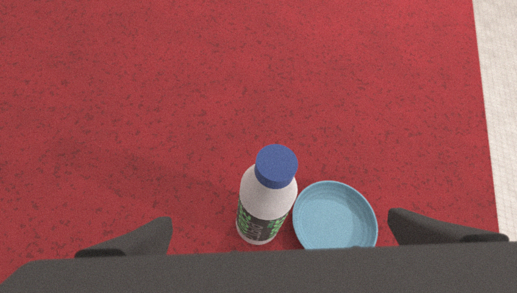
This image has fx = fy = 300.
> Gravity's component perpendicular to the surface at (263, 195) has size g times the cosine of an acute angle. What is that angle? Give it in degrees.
69
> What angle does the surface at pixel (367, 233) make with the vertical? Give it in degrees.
48
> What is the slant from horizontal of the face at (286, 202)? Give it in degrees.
69
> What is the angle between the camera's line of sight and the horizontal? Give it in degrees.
58
